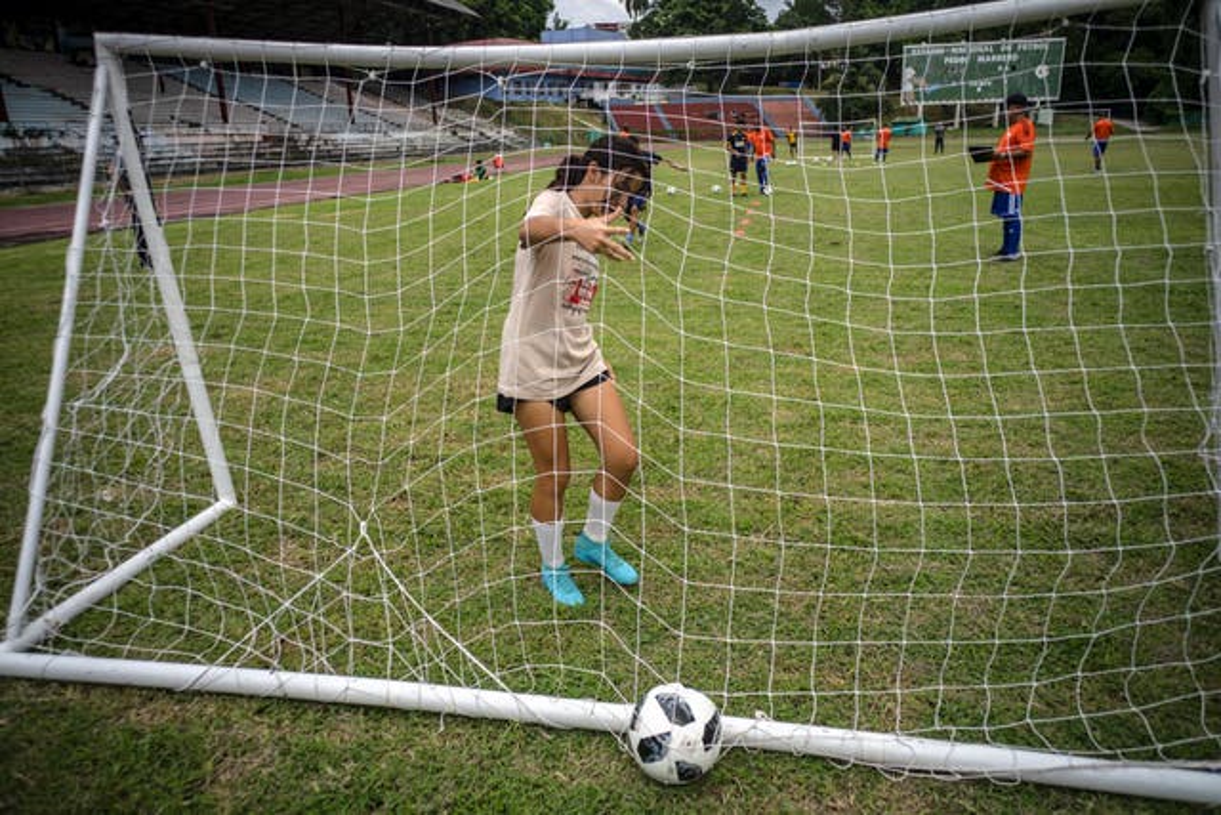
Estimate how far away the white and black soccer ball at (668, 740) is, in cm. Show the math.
Endpoints: (674, 682), (674, 785)
Real span ≈ 30.6 cm
Span in pixels = 785 - 682 = 103 px
Focal length ≈ 680 px
Distance from the camera = focal length × real span / span in pixels = 680 × 30.6 / 103 = 202.0 cm
